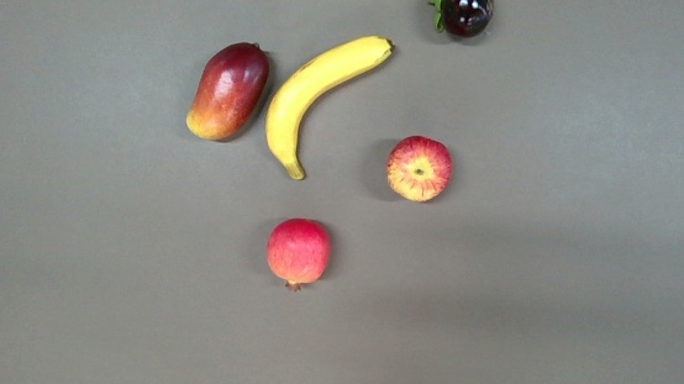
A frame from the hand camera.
Input: Is the apple at [420, 161] more than 0.042 m in width? Write 1 for yes and 0 for no.
Output: 1
Input: How far is the apple at [420, 161] from the dark maroon fruit at [464, 4]?
Output: Just about 0.170 m.
